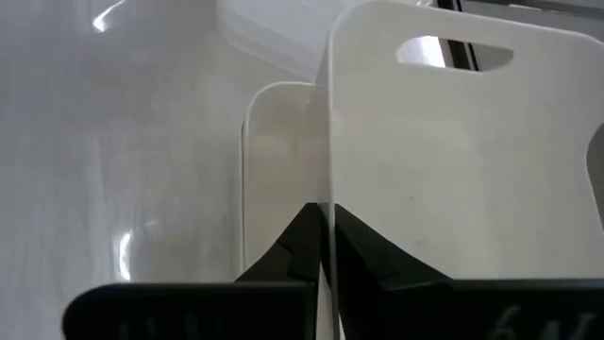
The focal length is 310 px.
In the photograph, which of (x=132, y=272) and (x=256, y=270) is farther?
(x=132, y=272)

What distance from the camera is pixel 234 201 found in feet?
0.823

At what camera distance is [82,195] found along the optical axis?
21.7 cm

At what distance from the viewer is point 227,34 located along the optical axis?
27.9 centimetres

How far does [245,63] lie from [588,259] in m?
0.278

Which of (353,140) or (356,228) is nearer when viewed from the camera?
(356,228)

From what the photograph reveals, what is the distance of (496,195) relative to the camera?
0.189 m

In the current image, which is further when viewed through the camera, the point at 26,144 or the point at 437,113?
the point at 26,144

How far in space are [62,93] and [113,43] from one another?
0.180 feet

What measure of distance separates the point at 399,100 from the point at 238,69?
15.8 centimetres

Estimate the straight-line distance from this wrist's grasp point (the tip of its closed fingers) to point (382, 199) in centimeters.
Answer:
7.5

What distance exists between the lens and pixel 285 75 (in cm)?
29.0

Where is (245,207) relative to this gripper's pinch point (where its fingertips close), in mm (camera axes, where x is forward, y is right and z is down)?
(61, -40, 3)

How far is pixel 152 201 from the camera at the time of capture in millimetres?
231

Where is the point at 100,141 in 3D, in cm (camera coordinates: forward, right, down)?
(22.8, -14.9, -2.0)

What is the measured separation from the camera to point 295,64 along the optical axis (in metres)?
0.296

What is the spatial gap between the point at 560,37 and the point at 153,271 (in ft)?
0.940

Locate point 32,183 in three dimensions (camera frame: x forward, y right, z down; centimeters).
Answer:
(20.9, -18.3, 1.1)

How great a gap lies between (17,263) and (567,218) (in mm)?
341

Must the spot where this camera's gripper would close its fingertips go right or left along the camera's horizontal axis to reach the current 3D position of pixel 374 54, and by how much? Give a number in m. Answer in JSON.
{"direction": "right", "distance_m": 0.026}

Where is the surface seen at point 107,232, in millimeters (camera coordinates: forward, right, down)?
(218, -138, 46)

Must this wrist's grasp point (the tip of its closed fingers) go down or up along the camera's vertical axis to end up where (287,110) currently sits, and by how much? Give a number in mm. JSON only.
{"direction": "up", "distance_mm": 51}

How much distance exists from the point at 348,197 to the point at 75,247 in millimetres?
190

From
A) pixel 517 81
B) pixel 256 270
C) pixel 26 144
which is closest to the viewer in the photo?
pixel 256 270

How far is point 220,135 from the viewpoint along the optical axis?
0.259 m

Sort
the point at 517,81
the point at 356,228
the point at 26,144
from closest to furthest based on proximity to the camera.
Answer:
1. the point at 356,228
2. the point at 517,81
3. the point at 26,144

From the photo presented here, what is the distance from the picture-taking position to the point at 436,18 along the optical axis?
139 mm
